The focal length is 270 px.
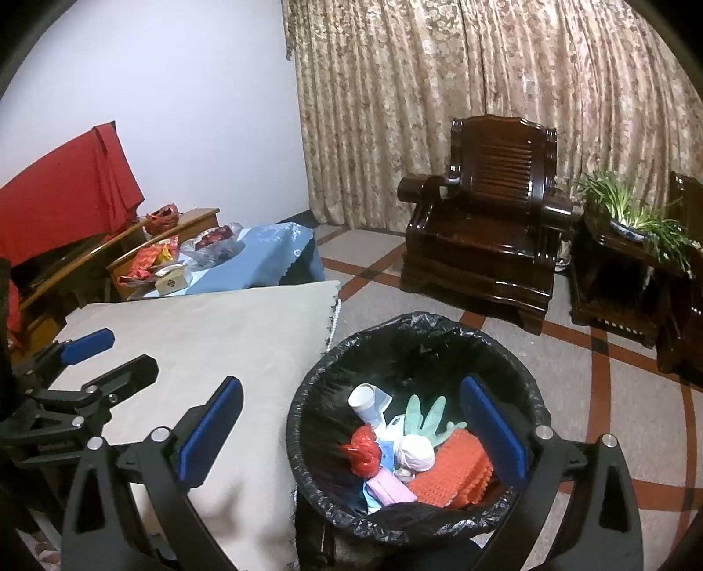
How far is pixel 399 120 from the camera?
1783 millimetres

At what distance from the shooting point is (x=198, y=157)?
65.11 inches

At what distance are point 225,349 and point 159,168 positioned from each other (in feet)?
5.979

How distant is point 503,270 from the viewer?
3.534 ft

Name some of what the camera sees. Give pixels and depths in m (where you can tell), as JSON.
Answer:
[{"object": "grey tiled floor", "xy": [615, 395]}, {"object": "dark side table", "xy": [615, 281]}, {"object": "dark carved wooden armchair", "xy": [483, 211], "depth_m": 1.495}, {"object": "green plant", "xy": [637, 211]}, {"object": "plain white wall", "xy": [175, 88]}]

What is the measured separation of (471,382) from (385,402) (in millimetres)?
387

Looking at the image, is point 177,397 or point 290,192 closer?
point 177,397

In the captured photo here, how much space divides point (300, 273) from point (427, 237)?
2.078 ft

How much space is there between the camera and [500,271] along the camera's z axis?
3.575 feet

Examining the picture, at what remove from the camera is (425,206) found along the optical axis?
1291mm

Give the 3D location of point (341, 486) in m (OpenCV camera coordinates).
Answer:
(-0.014, 0.249, 0.298)

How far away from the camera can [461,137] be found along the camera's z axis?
4.602ft

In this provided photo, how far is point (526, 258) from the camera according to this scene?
981 millimetres

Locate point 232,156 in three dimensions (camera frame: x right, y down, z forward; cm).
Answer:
(-101.5, -121.1, 189.3)

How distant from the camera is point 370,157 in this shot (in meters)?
2.097

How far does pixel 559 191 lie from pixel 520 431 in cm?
177.1

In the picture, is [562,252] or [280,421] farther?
[562,252]
